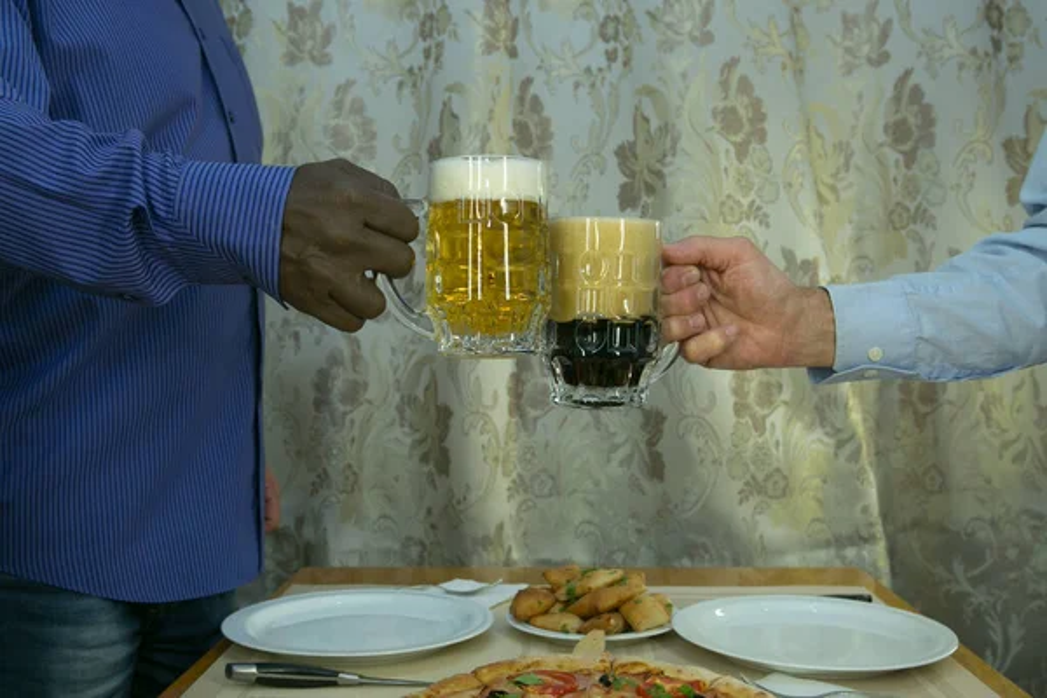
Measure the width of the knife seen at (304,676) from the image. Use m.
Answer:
Looks like 0.017 m.
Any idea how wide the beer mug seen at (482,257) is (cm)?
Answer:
Around 13.7 cm, I'd say.
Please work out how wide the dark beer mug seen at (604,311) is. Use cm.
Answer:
Just about 9.1 cm.
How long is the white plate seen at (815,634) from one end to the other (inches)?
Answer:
That's around 10.1 in.
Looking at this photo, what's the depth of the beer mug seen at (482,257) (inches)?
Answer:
55.6 in.
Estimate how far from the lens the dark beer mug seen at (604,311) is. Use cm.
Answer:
Looks like 147.6 cm.
